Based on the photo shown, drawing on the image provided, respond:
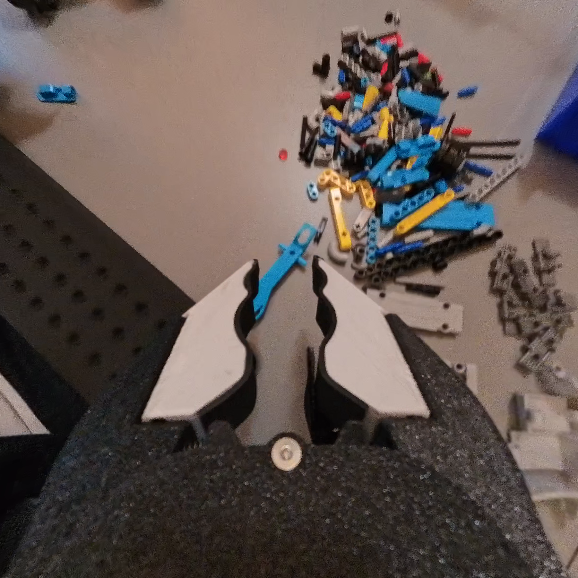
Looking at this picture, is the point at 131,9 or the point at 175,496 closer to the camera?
the point at 175,496

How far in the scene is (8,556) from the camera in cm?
18.2

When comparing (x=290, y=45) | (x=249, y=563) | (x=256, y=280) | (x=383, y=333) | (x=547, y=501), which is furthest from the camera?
(x=290, y=45)

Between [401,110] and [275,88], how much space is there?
0.394 feet

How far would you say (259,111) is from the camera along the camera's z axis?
0.24m

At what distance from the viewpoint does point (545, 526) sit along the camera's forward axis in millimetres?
170

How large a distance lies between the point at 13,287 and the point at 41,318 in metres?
0.04

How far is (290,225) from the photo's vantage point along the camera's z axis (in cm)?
22.1

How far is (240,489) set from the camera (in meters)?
0.05

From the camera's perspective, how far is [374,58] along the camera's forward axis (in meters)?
0.24

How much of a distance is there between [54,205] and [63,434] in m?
0.23

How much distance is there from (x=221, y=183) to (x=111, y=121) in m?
0.13

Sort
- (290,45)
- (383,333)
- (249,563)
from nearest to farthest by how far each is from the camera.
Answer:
(249,563), (383,333), (290,45)

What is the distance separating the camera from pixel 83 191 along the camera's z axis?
0.763 feet

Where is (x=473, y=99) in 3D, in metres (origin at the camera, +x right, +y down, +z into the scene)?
(0.171, -0.175, 0.239)

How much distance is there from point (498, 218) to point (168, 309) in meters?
0.28

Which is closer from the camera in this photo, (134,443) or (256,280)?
(134,443)

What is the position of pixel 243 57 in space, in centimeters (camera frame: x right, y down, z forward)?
(-4.5, -23.1, 25.7)

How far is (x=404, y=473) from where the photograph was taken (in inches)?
1.91

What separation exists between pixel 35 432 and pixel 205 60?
0.41m

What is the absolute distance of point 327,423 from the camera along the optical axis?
188 millimetres

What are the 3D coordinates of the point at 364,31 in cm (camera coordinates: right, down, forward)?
(7.4, -25.1, 25.2)

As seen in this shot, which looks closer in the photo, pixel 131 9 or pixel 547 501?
pixel 547 501
